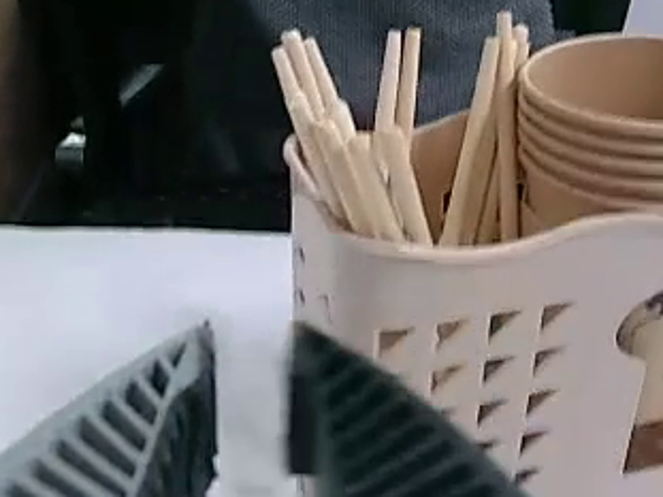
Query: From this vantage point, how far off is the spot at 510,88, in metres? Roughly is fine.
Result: It's about 0.28 m away.
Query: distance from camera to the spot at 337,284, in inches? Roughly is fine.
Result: About 9 in.
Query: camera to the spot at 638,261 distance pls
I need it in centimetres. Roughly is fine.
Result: 25 cm or so.
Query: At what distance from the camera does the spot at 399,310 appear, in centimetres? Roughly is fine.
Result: 24 cm from the camera.
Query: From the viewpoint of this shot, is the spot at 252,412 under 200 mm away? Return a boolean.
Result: false
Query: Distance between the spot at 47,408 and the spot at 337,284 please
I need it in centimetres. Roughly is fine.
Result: That's roughly 22 cm.
